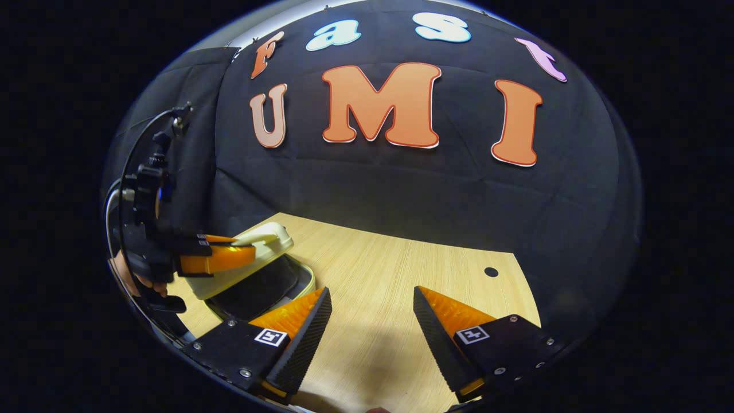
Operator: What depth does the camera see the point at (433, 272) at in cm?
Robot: Approximately 51.0cm.
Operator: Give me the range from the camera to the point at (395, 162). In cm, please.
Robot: 53.5cm, roughly.
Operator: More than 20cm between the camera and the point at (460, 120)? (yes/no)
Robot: yes
